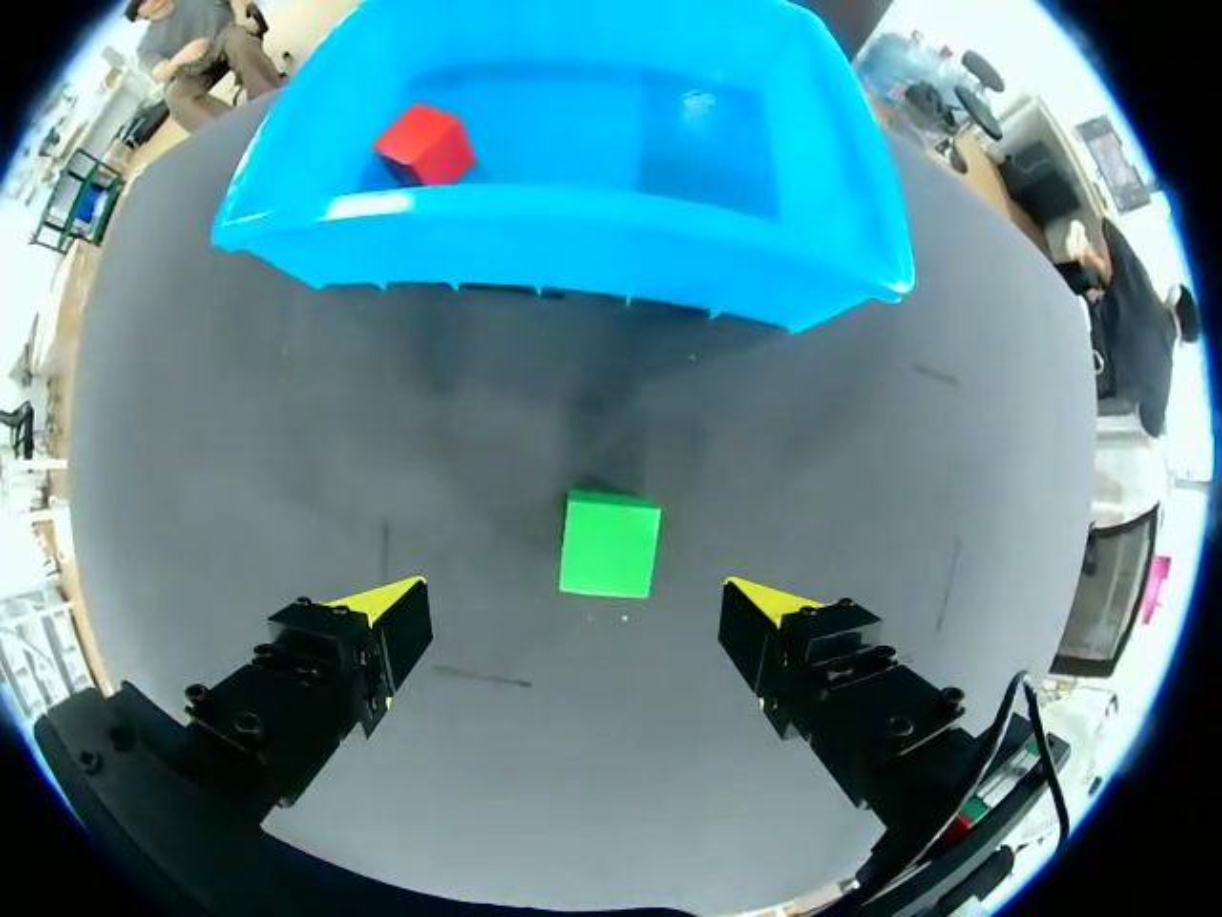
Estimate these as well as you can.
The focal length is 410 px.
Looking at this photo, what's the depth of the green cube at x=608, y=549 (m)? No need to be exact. Relative to the camera, the green cube at x=608, y=549 sits at a depth of 0.12 m.
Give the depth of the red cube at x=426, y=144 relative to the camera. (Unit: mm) The camera is separated from the red cube at x=426, y=144 by 116 mm.
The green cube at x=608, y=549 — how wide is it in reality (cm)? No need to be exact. The real-world width of the green cube at x=608, y=549 is close to 3 cm.
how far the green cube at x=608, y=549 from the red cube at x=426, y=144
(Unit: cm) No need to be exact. As the crow flies, the green cube at x=608, y=549 to the red cube at x=426, y=144 is 17 cm.
